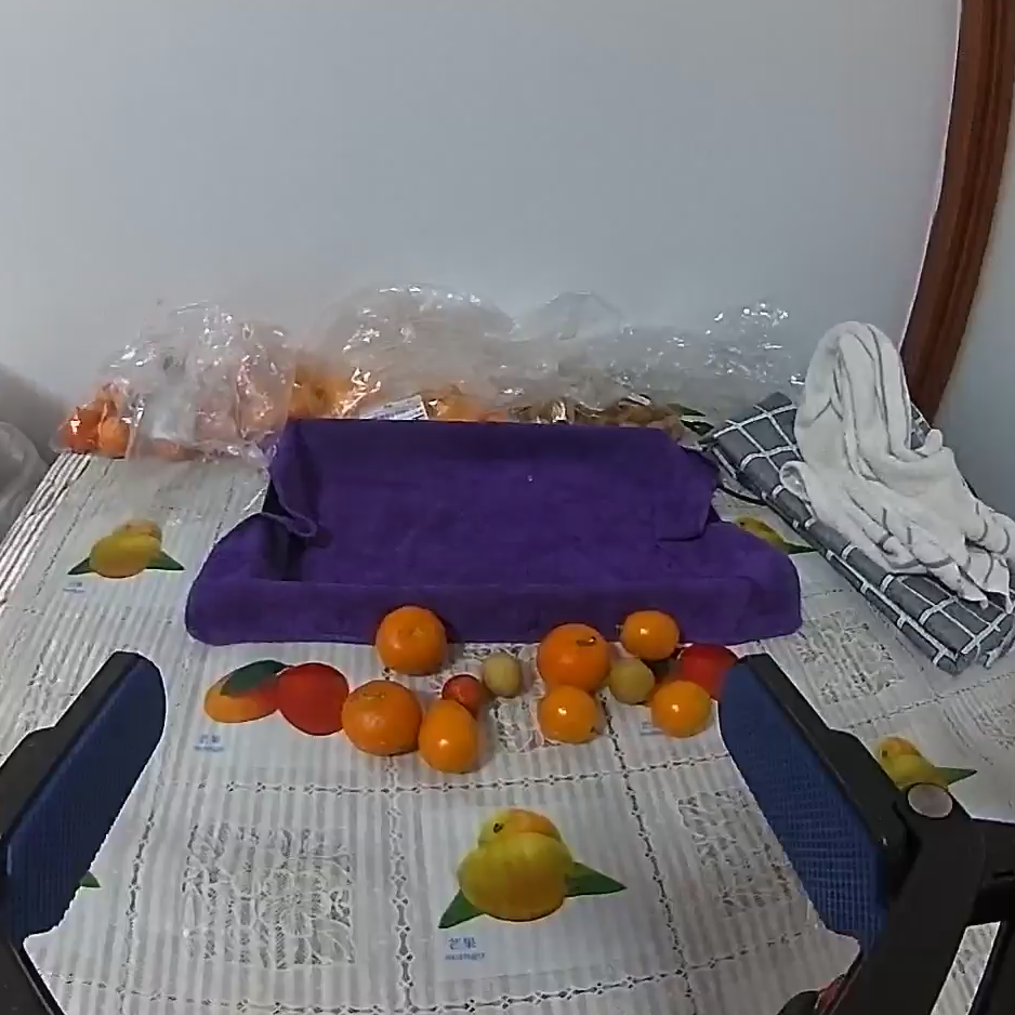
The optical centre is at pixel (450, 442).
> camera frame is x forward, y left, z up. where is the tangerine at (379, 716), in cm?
[32.1, 3.4, -12.6]
